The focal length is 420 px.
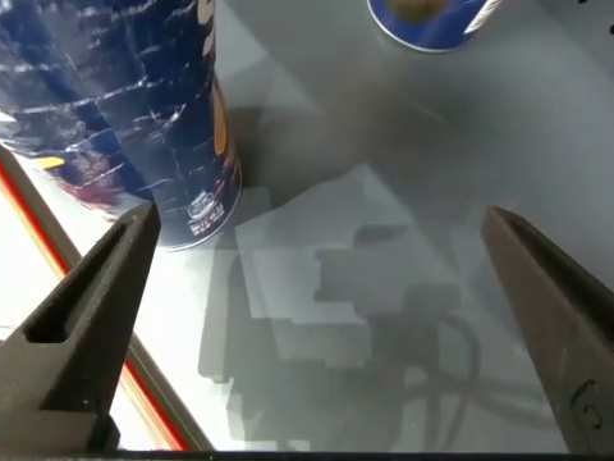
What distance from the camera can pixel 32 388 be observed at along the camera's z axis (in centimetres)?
6.3

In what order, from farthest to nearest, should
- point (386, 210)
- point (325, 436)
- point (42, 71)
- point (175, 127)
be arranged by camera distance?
point (386, 210), point (325, 436), point (175, 127), point (42, 71)

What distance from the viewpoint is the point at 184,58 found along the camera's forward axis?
0.287ft

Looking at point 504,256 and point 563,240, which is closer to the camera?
point 504,256

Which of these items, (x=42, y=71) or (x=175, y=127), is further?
(x=175, y=127)

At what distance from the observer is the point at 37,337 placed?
0.074 meters

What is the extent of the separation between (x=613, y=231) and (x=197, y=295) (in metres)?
0.227

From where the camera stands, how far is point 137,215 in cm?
11.1

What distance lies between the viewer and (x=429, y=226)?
0.220 meters

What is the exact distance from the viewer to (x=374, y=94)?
0.773 feet

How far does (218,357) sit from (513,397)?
5.51 inches

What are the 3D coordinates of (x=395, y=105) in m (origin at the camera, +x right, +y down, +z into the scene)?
(0.049, -0.070, 0.237)

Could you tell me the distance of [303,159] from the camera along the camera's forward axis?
21.8 centimetres

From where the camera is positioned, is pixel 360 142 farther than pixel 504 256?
Yes

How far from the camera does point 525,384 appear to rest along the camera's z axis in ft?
0.669

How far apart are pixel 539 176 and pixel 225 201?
6.98 inches

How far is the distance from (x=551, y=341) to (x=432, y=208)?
139mm

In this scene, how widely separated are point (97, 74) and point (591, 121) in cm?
28.0

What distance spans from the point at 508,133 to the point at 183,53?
21.4 centimetres

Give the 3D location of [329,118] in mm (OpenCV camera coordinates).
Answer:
(12, -60, 227)

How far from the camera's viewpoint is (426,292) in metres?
0.209

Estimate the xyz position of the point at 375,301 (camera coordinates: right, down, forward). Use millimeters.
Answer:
(32, 34, 203)

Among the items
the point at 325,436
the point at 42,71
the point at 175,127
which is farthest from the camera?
the point at 325,436
